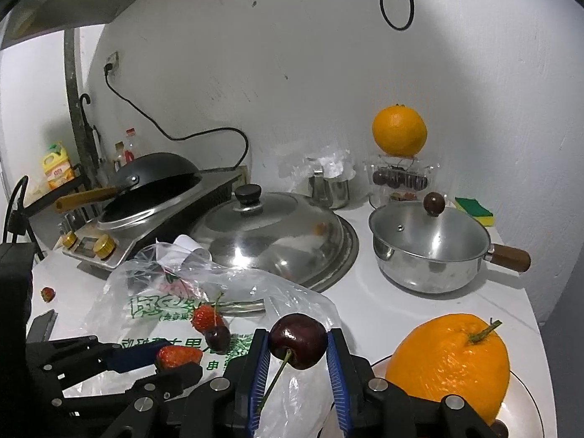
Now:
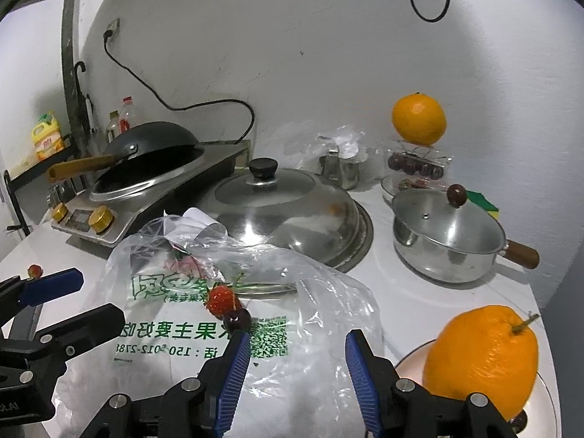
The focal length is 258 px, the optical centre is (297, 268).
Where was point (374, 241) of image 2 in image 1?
[358, 257]
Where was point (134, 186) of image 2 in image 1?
[136, 215]
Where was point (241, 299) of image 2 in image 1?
[225, 317]
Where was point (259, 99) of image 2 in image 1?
[252, 125]
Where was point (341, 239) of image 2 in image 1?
[323, 257]
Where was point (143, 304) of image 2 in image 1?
[141, 323]
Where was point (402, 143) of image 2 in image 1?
[384, 157]
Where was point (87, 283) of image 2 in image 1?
[94, 304]
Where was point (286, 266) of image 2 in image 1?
[255, 285]
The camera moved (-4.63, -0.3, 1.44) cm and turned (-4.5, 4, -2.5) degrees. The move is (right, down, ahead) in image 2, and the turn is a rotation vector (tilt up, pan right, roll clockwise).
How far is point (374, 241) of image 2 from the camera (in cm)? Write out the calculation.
In image 1: (358, 257)
Lens distortion: small
Corrected for the turn = (358, 257) rotated by (4.5, -4, 2.5) degrees = (340, 239)
Shift in x = 340 - 374 = -34 px
Pixels from centre = 340 - 297 = 43 px
Depth = (focal length * move right - pixels from centre * move ahead) / shift = (258 * (-4.63) - 43 * 1.44) / (-34) = (-1194.54 - 61.92) / (-34) = -1256.46 / (-34) = 37.0 cm
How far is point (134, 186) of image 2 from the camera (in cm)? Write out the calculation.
In image 1: (136, 215)
Lens distortion: too large to triangulate
Estimated depth: about 35.5 cm
